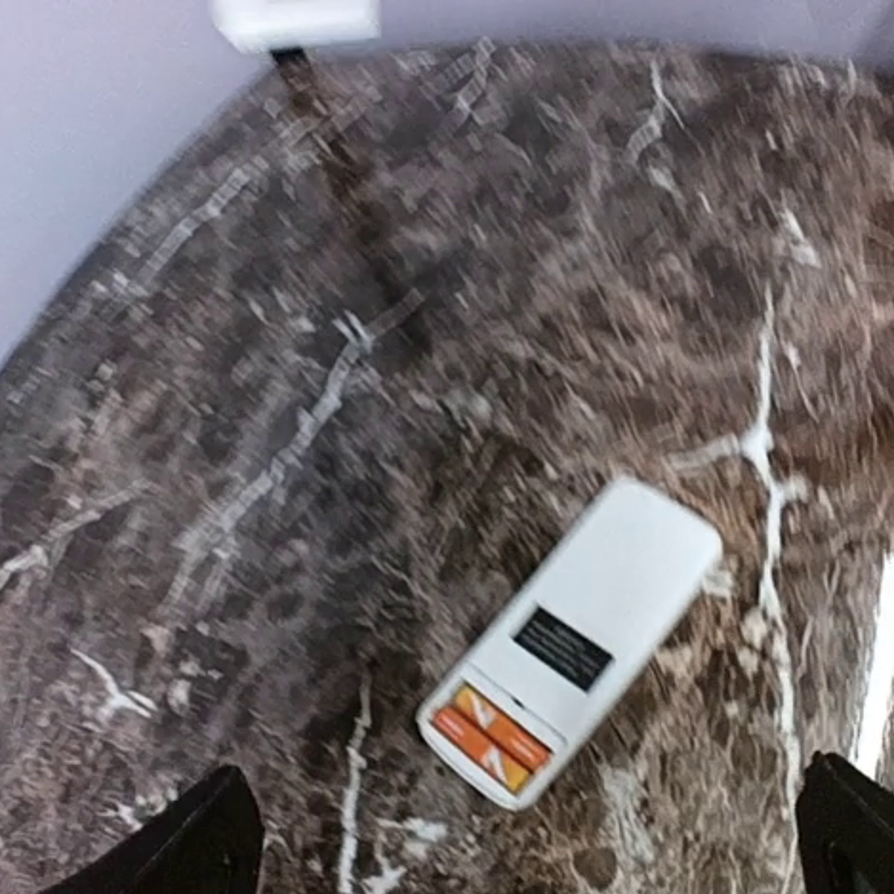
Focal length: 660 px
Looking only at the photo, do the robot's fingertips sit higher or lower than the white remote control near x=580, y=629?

Lower

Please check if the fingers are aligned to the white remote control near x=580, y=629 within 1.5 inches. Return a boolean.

False

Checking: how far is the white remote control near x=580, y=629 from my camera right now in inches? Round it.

About 9 inches

